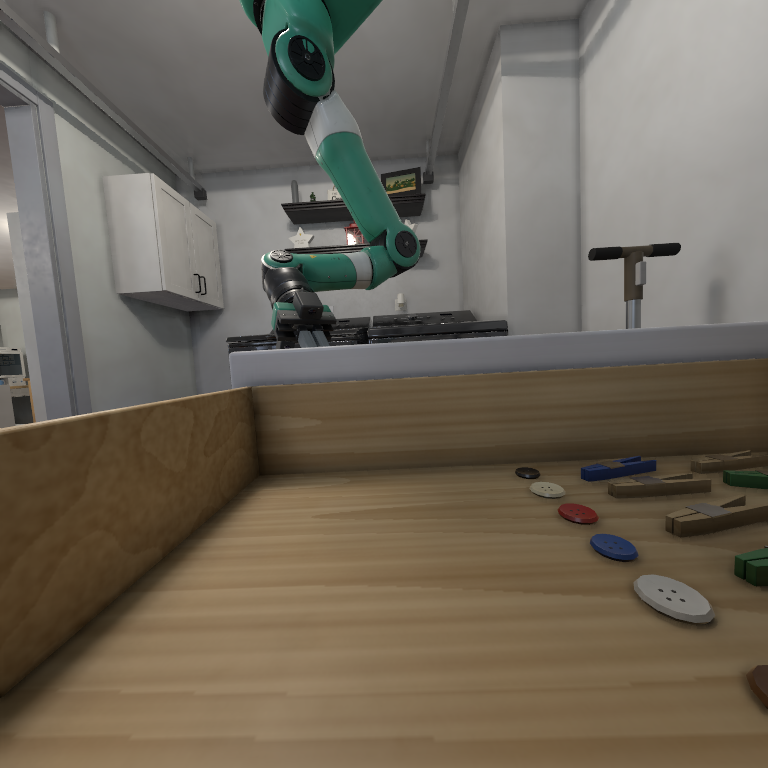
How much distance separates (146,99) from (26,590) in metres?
2.405

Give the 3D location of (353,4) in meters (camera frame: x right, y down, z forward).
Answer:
(-0.049, -0.607, 0.479)

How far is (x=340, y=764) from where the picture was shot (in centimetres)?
8.5

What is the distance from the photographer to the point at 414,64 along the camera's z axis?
1.463 metres

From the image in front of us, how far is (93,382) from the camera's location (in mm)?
1500

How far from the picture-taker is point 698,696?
96 mm

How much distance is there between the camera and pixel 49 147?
4.415ft

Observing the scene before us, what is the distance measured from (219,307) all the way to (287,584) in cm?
240.2

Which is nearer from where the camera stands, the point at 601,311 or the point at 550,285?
the point at 601,311

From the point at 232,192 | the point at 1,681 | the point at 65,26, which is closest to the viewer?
the point at 1,681

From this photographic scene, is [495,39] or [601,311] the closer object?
[601,311]

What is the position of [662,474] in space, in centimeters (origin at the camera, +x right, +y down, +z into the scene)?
(24.6, 8.0, 26.4)

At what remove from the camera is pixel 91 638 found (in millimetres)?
130

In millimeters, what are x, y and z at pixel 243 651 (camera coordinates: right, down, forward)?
(-56, 107, 120)

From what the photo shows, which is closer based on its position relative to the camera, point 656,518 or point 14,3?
point 656,518

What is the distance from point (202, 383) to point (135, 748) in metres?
2.560

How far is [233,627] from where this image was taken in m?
0.132

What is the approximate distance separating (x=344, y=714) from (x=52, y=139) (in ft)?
7.556

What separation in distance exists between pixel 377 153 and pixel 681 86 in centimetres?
166.5

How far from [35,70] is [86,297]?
3.174ft

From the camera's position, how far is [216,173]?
7.127 feet

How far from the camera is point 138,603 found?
14.9 cm

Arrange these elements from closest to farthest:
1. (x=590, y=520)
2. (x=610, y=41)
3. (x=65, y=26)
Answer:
1. (x=590, y=520)
2. (x=610, y=41)
3. (x=65, y=26)
